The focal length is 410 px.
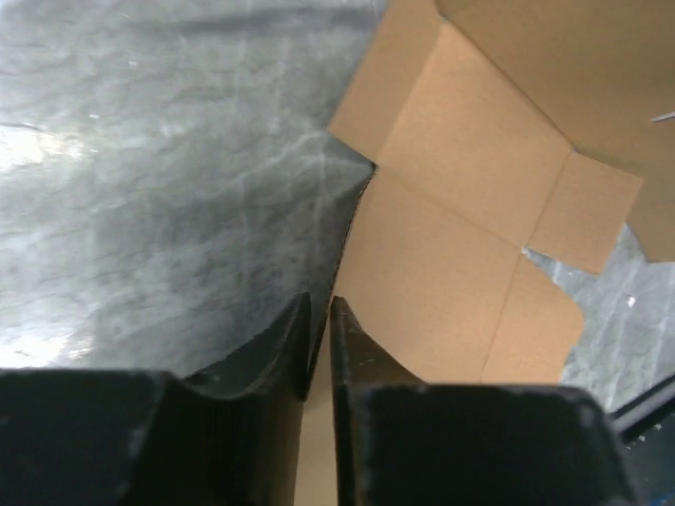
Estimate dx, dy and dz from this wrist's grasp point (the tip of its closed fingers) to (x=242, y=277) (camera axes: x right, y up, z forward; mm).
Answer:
(-29, 10, 3)

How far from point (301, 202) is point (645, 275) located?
25.2cm

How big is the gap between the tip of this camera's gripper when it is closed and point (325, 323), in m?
0.018

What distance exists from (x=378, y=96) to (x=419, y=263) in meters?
0.072

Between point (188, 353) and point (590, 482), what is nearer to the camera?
point (590, 482)

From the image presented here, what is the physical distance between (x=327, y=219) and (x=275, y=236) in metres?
0.022

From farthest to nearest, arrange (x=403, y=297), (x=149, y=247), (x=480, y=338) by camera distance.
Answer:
1. (x=480, y=338)
2. (x=403, y=297)
3. (x=149, y=247)

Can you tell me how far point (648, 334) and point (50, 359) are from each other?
0.344 m

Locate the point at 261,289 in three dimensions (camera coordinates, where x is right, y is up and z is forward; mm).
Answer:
(-28, -13, 156)

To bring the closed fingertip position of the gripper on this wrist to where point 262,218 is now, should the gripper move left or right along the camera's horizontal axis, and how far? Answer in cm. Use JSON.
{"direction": "left", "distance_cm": 2.1}

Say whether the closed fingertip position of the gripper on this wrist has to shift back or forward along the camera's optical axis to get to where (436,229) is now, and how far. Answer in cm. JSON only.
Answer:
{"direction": "forward", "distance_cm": 3.4}

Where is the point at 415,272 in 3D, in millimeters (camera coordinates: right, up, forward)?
(35, -7, 182)

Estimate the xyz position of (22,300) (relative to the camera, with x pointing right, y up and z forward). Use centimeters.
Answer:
(-9.4, -1.4, 12.3)

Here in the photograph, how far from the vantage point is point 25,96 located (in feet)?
0.386

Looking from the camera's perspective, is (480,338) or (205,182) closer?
(205,182)

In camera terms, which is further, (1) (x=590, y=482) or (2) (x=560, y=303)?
(2) (x=560, y=303)

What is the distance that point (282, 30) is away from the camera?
0.485 feet

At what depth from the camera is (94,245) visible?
5.09 inches

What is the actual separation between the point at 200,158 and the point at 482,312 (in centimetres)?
14.7

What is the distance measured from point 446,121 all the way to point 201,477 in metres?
0.168

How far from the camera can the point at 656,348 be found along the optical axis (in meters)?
0.290

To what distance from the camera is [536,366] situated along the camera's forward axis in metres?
0.219

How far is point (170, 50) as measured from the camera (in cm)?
13.3

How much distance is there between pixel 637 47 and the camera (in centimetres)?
13.8

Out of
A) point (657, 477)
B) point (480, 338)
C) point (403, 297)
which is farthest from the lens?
point (657, 477)

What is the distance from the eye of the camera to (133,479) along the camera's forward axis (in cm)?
3.1

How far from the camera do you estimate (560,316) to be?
224mm
